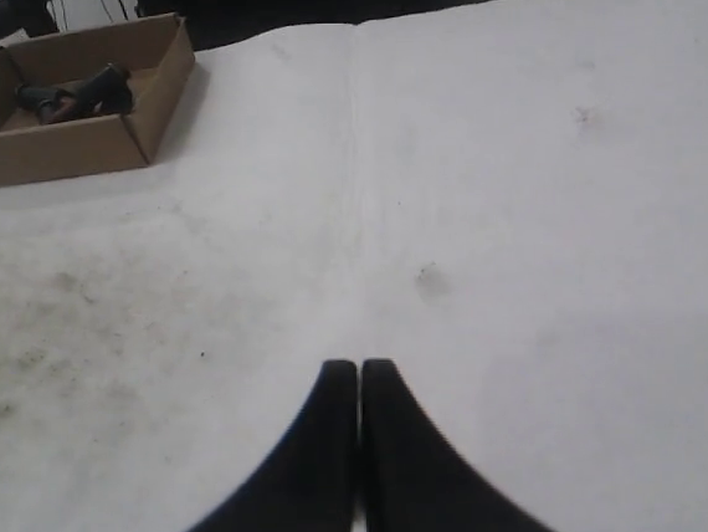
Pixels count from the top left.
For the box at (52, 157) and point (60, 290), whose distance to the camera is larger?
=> The box at (52, 157) is the farther one.
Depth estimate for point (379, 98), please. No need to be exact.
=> That's 42 cm.
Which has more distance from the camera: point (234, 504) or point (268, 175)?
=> It's point (268, 175).
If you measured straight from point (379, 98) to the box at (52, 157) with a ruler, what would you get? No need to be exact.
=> It comes to 22 cm.
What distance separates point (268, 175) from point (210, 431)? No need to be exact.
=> Looks like 17 cm.
